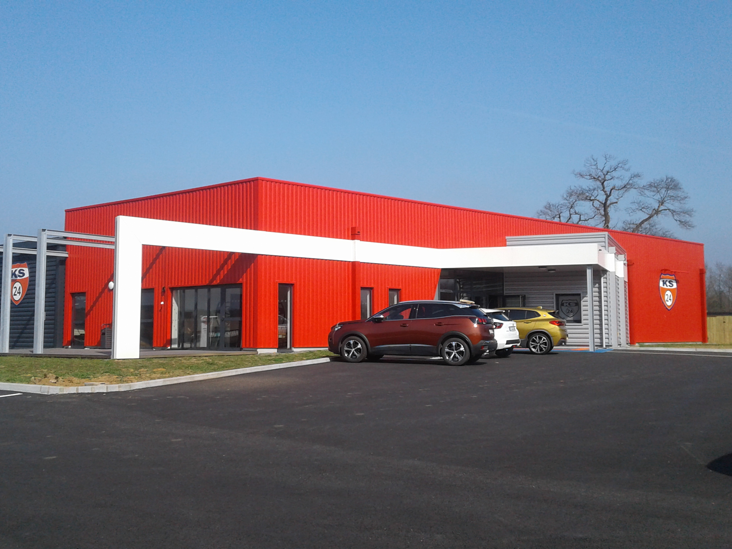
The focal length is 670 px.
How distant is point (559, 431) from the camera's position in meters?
8.40

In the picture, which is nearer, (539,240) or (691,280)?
(539,240)

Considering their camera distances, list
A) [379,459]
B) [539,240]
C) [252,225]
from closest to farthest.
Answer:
[379,459]
[252,225]
[539,240]

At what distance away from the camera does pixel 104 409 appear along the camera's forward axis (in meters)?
10.1

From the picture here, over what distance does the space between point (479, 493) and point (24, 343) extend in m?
26.3

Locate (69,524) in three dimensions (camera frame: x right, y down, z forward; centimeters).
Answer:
(-215, 182, 478)

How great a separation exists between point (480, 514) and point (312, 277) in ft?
61.5

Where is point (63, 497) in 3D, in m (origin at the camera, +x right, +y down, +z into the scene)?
(-2.51, 1.85, 5.47)

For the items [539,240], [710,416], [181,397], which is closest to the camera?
[710,416]

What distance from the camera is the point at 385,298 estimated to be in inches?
1011

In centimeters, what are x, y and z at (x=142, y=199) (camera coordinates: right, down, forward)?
(-883, -295, 2609)

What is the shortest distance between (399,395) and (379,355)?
5.93 meters

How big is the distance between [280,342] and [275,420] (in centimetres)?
1371

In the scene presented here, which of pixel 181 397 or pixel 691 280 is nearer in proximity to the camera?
pixel 181 397

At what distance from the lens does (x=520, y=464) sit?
6723mm

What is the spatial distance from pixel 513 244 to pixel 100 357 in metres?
18.8

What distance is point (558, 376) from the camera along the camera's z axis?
13983mm

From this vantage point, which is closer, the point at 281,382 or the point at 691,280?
the point at 281,382

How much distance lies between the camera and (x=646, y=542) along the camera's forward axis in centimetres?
458

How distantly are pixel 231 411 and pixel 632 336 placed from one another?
27667 millimetres

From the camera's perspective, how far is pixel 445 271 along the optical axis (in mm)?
28015

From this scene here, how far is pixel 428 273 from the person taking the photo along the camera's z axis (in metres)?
27.2

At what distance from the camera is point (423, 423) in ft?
29.2
